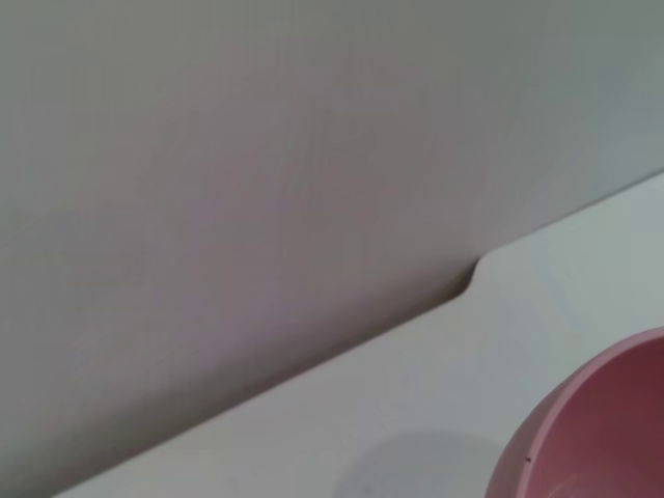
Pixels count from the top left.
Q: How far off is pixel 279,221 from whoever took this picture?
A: About 32.0 cm.
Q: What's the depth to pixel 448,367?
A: About 39.4 cm.
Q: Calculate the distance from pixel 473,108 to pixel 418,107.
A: About 4.6 cm.
